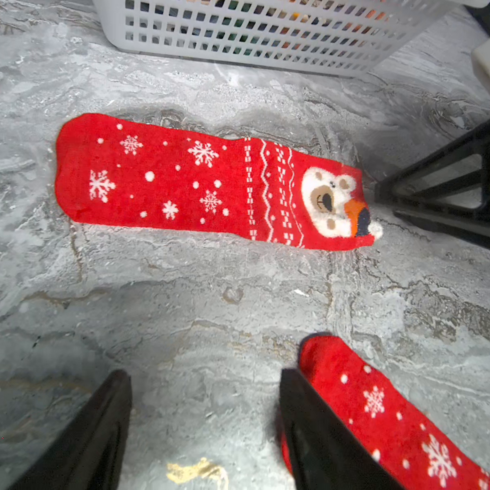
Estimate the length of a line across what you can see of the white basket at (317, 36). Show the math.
Actual span ≈ 27.5 cm
Opposite edges: (107, 38), (412, 38)
Apparent span = 412 - 107 = 305 px
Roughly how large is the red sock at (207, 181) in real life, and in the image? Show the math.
Actual span ≈ 24.7 cm
Opposite edges: (58, 164), (363, 200)
Apparent span = √((363 - 58)² + (200 - 164)²) = 307 px
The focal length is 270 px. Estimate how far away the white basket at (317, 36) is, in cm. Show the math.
Depth = focal length × actual span / apparent span = 270 × 27.5 / 305 = 24.3 cm
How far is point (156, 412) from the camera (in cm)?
15.0
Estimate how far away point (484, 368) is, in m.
0.215
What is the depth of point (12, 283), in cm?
15.5
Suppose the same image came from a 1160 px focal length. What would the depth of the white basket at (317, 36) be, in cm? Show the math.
Depth = focal length × actual span / apparent span = 1160 × 27.5 / 305 = 104.6 cm
